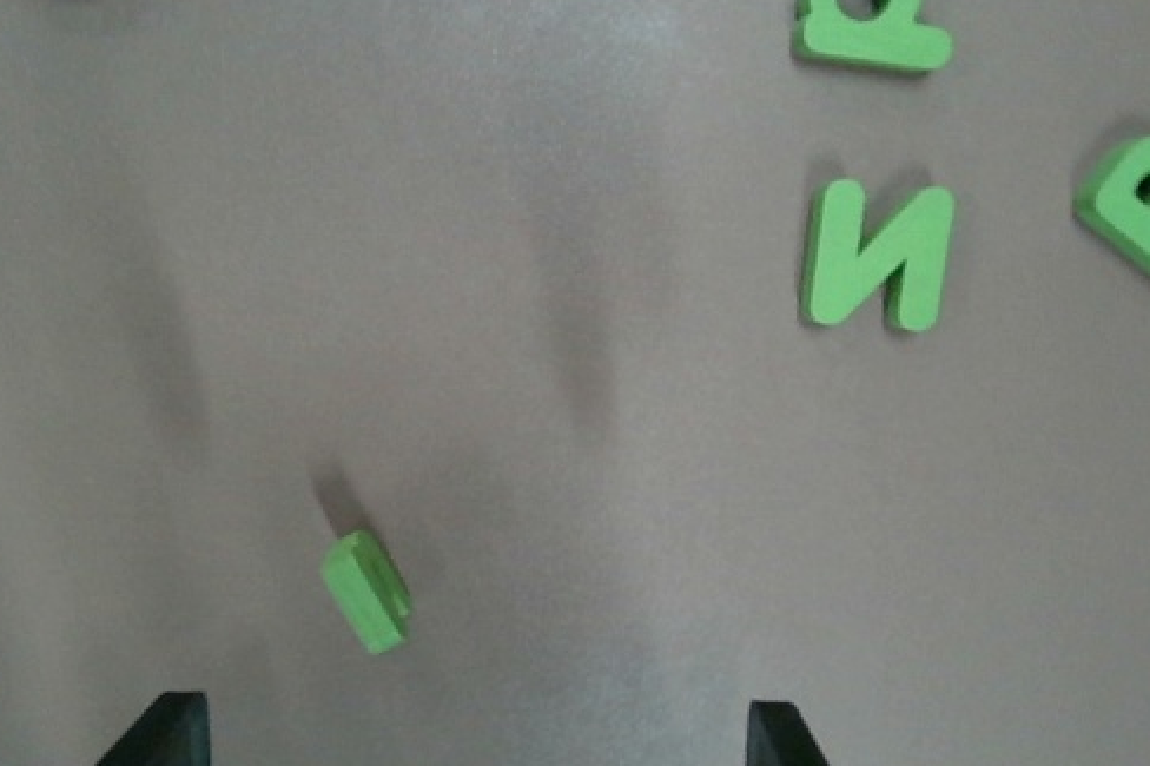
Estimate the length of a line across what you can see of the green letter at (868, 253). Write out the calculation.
Real size ≈ 3.2 cm
Opposite edges: (808, 249), (946, 260)
Size in pixels = √((946 − 808)² + (260 − 249)²) = 138 px
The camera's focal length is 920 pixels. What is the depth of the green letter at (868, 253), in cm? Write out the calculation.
Depth = focal length × real size ÷ size in pixels = 920 × 3.2 ÷ 138 = 21.3 cm
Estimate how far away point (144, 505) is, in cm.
20.9
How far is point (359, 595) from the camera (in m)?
0.20
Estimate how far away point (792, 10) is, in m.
0.20
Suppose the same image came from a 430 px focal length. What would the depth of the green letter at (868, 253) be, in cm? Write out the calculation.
Depth = focal length × real size ÷ size in pixels = 430 × 3.2 ÷ 138 = 10.0 cm
